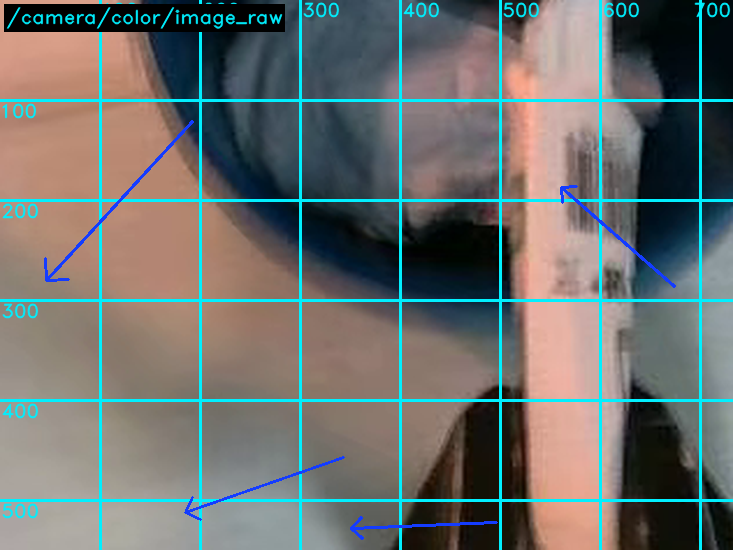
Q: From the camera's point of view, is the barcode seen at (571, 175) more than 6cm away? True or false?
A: True.
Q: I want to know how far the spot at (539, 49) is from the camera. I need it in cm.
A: About 9.9cm.
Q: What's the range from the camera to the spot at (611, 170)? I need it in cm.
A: About 9.5cm.
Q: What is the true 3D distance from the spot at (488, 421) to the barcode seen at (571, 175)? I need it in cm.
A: About 2.5cm.
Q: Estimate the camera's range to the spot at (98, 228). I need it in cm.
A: About 64.3cm.
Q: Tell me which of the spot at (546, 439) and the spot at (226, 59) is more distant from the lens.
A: The spot at (226, 59).
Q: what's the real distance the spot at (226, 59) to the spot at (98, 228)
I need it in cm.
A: About 17.9cm.
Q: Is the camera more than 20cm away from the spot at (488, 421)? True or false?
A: False.
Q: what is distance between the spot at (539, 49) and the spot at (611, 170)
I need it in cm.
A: About 1.5cm.
